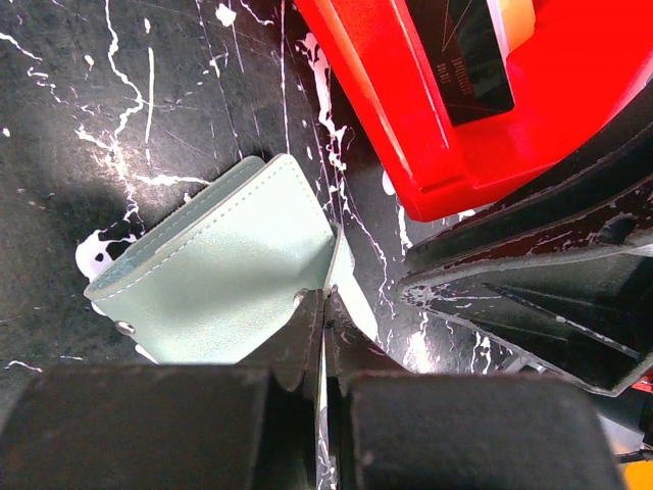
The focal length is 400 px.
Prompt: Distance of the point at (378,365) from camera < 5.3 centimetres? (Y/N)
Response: N

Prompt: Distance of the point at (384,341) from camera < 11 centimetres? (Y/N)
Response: N

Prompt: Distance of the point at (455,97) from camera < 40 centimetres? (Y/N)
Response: Y

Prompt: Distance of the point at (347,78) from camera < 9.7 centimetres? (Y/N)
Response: N

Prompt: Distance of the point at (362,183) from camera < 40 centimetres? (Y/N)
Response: Y

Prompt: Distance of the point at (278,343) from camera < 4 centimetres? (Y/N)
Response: N

